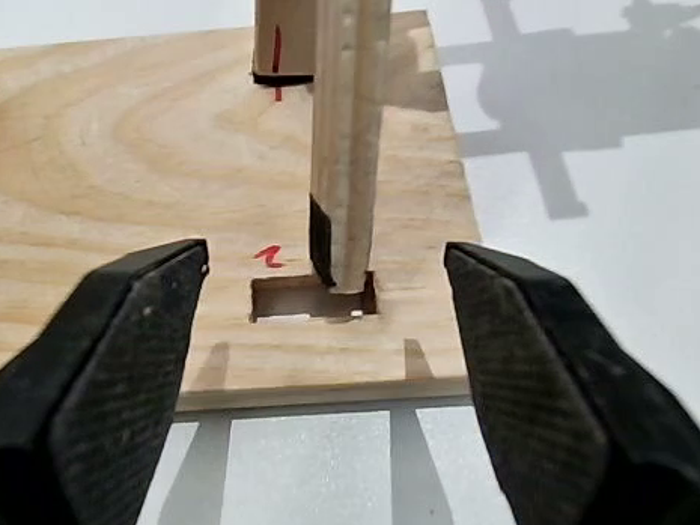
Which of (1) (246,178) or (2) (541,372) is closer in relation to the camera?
(2) (541,372)

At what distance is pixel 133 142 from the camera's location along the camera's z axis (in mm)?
154

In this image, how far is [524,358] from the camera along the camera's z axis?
67 mm

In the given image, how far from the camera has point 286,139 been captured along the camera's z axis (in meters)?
0.158

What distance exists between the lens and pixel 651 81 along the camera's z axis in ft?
0.632

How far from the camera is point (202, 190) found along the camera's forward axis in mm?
146

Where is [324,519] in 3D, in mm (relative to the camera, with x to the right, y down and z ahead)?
(-7, 70, 129)

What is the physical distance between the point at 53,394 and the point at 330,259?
70 millimetres

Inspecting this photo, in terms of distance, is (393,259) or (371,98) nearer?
(371,98)

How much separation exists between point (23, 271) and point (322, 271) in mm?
93

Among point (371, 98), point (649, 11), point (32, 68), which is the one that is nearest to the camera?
point (371, 98)

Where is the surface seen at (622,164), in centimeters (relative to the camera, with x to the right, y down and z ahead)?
(10.2, -3.7, 17.6)

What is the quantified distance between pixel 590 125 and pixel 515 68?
40mm

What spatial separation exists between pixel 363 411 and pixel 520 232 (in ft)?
0.271

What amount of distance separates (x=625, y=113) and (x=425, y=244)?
0.110m

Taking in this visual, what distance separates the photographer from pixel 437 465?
134 mm

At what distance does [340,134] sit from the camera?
90mm

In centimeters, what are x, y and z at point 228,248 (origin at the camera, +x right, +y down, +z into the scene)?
(-3.8, -0.4, 13.8)

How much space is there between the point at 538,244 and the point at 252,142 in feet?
0.348

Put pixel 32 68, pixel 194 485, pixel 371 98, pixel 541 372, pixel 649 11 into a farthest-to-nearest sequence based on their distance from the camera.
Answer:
pixel 649 11 > pixel 32 68 > pixel 194 485 > pixel 371 98 > pixel 541 372

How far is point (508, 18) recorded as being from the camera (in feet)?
0.678

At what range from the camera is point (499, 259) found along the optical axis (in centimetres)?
8.5
